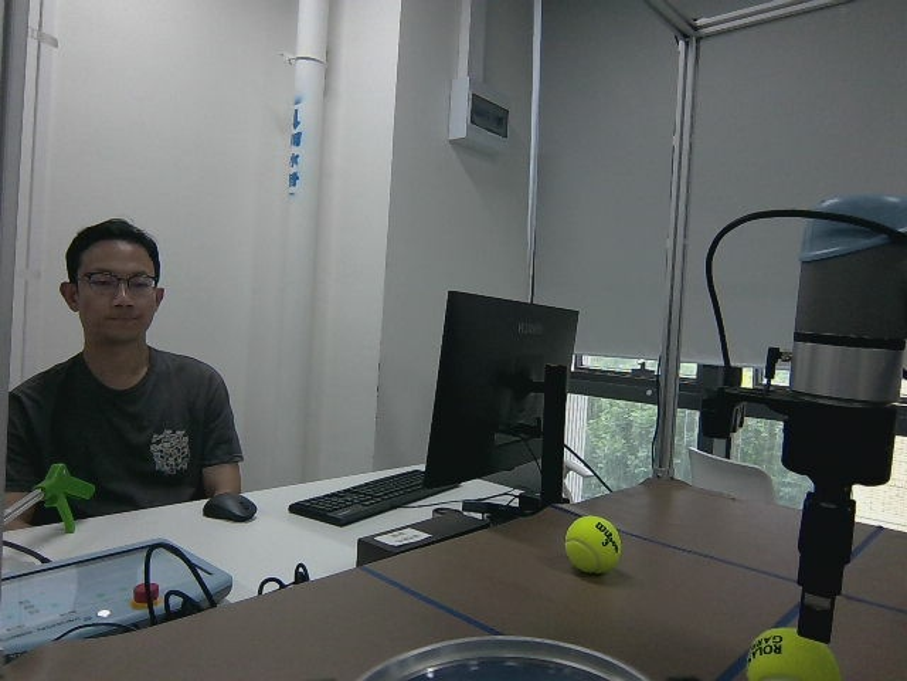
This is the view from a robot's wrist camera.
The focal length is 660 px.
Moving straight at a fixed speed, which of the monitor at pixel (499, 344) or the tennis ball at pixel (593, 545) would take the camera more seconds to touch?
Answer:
The monitor
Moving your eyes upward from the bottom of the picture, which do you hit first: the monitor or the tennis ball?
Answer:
The tennis ball
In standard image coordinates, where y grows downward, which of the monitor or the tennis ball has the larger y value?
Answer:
The tennis ball
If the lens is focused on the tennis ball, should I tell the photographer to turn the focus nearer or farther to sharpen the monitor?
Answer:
Farther
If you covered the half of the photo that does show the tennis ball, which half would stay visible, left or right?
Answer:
Left
